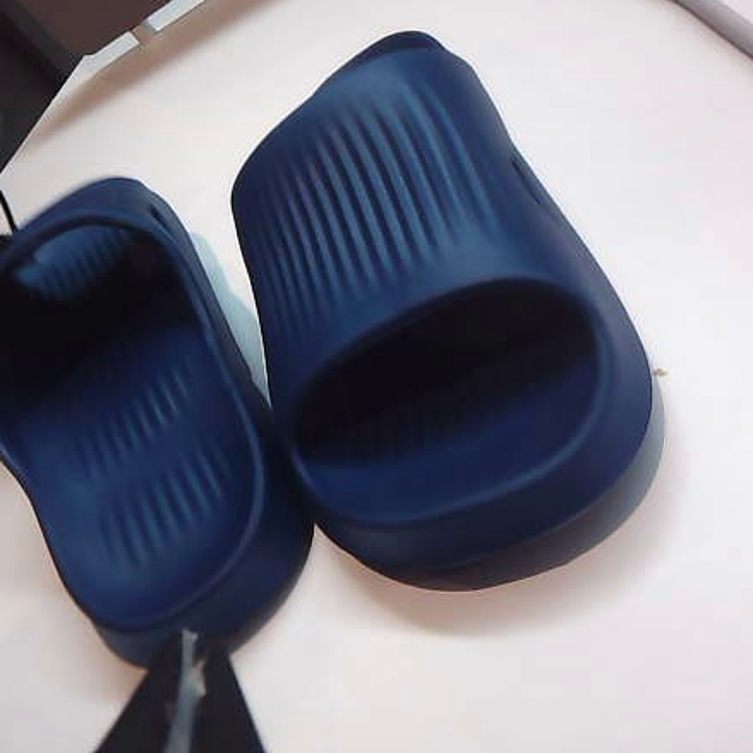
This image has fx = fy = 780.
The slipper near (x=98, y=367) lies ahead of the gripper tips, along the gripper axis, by 22.9 centimeters.
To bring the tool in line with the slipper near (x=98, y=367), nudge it left.
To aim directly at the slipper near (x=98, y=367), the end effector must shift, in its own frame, down.
